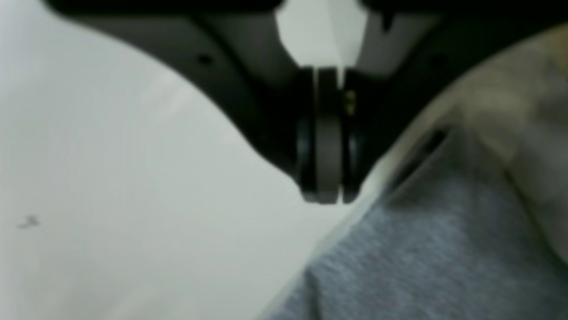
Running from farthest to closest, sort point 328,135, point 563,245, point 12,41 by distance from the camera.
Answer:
point 563,245, point 12,41, point 328,135

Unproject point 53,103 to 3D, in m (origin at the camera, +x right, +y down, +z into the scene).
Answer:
(-0.094, -0.023, 0.147)

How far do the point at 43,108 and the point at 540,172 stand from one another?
298mm

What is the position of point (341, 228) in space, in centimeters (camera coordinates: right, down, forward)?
(3.4, 4.0, 19.0)

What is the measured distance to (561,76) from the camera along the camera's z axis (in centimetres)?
21.4

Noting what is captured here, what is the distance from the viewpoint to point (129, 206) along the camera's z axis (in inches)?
6.31

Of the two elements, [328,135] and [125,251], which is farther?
[125,251]

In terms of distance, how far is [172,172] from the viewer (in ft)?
0.532

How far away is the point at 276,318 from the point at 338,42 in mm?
153

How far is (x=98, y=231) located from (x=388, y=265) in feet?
0.478

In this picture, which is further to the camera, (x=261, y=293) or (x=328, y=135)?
(x=261, y=293)

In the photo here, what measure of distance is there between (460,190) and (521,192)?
0.080 metres

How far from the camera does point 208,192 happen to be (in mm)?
168

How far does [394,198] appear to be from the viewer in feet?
0.592

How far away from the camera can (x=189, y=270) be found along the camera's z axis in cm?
17.2

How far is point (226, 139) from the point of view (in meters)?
0.166

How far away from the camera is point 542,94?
0.212 meters

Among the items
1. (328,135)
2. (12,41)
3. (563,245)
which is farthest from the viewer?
(563,245)

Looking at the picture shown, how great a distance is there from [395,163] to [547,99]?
0.420ft

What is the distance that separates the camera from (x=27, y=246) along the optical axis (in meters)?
0.153

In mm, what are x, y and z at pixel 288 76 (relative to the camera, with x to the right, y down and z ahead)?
(1, -22, 86)

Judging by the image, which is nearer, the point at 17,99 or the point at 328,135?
the point at 328,135

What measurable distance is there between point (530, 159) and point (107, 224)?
0.264m
